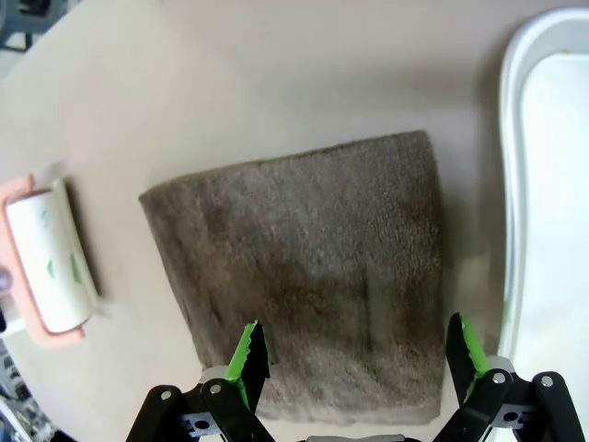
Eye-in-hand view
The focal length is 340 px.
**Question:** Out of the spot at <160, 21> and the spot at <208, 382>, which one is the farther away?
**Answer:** the spot at <160, 21>

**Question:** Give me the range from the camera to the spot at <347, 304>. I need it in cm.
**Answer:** 16.3 centimetres

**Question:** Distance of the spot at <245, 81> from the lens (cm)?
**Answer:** 15.7 centimetres

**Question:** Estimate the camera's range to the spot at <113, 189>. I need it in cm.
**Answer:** 21.0 centimetres

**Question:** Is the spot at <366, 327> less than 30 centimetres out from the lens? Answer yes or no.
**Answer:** yes

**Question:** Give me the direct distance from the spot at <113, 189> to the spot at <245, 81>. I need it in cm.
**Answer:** 12.2 centimetres

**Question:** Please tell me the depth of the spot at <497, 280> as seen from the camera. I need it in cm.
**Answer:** 13.9 centimetres

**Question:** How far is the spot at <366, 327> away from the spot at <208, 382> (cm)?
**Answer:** 9.4 centimetres

